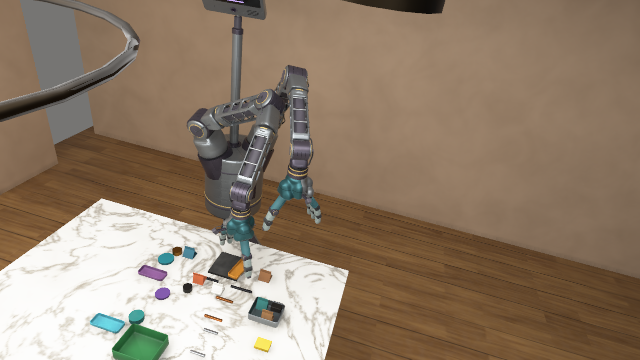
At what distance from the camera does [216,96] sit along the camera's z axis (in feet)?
12.813

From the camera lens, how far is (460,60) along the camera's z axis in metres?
3.182

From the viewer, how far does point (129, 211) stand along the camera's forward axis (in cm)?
204.9

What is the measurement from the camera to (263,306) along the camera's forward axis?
5.346 feet

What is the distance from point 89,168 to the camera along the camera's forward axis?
393.0 centimetres

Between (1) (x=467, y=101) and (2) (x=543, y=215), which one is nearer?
(1) (x=467, y=101)

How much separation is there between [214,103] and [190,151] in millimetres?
694

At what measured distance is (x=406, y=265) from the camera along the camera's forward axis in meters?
3.389

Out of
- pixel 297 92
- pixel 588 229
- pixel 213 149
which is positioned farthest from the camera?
pixel 588 229

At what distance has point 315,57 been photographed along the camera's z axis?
136.52 inches

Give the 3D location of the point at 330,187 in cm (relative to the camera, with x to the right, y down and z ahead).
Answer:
(11.0, 7.9, 408.5)

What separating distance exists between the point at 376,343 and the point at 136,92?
11.237 ft

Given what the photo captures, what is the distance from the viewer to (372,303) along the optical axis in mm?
2970

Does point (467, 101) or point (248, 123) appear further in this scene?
point (248, 123)

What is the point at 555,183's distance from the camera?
3.471 m

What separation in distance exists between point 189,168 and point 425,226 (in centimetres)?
255.5

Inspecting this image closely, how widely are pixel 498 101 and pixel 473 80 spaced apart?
0.279 meters

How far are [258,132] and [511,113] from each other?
2503 mm

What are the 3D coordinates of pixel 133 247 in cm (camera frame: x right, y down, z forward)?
(-87.9, 31.8, 183.5)

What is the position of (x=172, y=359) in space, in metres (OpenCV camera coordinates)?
(-0.531, 0.646, 1.400)

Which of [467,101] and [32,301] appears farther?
[467,101]

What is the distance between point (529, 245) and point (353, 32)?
2651 millimetres

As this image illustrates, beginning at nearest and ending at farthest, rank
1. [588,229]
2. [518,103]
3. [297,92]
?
[297,92] → [518,103] → [588,229]
